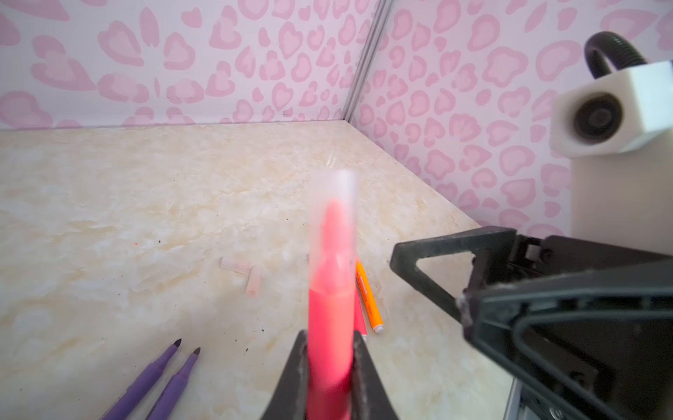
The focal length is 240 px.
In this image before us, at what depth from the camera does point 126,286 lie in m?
0.261

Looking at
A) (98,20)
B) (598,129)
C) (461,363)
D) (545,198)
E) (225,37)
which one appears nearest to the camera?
(598,129)

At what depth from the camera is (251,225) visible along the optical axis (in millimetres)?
380

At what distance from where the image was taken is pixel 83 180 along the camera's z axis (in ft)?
1.114

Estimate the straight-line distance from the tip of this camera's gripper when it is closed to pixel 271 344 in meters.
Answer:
0.206

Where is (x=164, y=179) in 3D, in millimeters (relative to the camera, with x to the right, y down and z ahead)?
(-269, -47, 390)

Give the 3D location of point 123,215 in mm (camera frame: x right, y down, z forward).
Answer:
(-279, 7, 322)

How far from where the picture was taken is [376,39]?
748mm

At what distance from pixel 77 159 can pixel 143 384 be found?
34.8 centimetres

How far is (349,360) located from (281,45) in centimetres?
68.7

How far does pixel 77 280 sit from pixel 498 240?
390 mm

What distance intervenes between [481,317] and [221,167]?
471mm

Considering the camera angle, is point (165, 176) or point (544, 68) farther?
point (544, 68)

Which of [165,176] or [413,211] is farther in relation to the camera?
[413,211]

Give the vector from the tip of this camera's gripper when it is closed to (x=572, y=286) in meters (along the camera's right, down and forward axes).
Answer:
(0.078, -0.028, -0.020)

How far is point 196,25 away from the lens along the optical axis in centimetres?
46.2

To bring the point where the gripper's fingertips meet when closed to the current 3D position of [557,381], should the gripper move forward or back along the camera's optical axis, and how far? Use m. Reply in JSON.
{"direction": "back", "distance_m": 0.018}

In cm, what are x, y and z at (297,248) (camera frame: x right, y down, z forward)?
(-4.8, 5.8, 37.6)

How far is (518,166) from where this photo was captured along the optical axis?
0.595 metres

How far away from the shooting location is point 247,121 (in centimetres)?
65.7

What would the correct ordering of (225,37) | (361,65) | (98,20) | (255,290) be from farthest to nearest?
(361,65) → (225,37) → (98,20) → (255,290)

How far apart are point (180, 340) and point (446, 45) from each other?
0.824 m

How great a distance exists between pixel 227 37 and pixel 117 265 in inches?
18.55

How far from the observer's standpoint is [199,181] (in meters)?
0.412

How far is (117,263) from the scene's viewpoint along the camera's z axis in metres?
0.276

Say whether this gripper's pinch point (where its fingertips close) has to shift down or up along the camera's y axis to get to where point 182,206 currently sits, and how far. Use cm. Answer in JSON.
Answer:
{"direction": "up", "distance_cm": 5.5}
